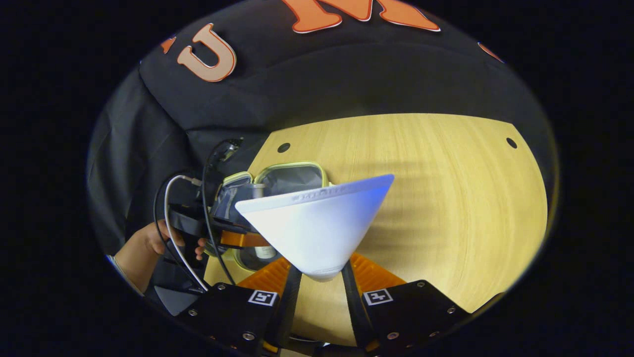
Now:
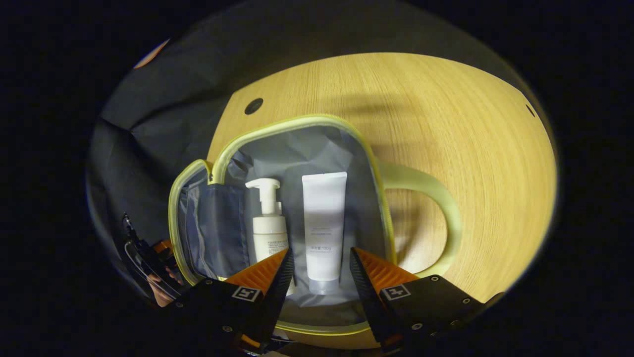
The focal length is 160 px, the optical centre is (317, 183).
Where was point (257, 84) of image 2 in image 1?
[288, 131]
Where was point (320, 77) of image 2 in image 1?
[326, 136]
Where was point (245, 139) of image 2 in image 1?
[275, 167]
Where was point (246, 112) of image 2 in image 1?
[278, 150]
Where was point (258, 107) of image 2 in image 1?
[286, 149]
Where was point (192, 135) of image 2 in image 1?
[234, 154]
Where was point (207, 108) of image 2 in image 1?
[251, 139]
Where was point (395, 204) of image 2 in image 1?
hidden
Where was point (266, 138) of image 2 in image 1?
[287, 168]
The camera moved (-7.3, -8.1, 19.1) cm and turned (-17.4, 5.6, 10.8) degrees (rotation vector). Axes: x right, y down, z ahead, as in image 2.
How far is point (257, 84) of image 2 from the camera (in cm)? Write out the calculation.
Same point in image 1: (288, 131)
Lens distortion: too large to triangulate
Depth by eye ≈ 34.5 cm
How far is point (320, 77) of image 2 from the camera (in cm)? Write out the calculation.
Same point in image 1: (326, 136)
Lens distortion: too large to triangulate
Depth by eye ≈ 26.9 cm
